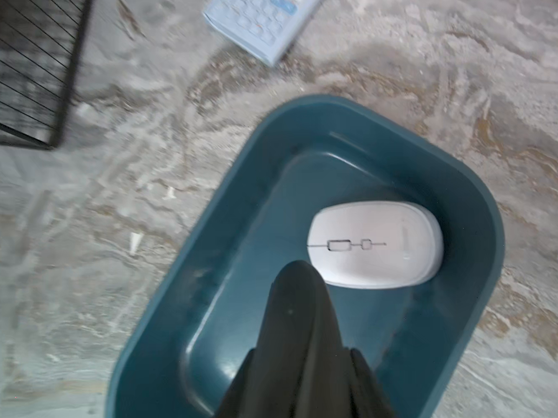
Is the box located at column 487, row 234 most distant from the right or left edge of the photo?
left

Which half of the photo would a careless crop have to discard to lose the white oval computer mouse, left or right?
right

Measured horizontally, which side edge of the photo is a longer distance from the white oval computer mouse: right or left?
left

